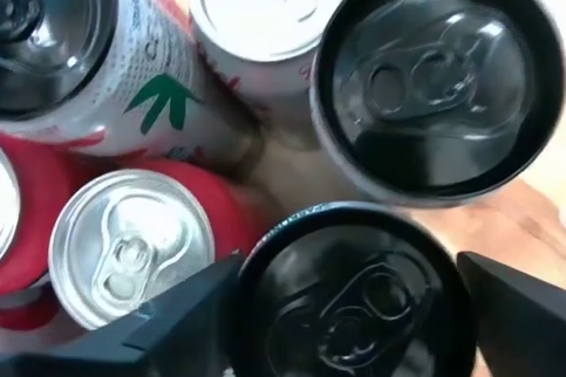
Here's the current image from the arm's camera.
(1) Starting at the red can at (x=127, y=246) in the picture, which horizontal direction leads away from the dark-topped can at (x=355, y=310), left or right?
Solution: left
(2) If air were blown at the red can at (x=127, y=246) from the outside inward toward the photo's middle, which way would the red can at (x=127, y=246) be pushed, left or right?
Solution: right
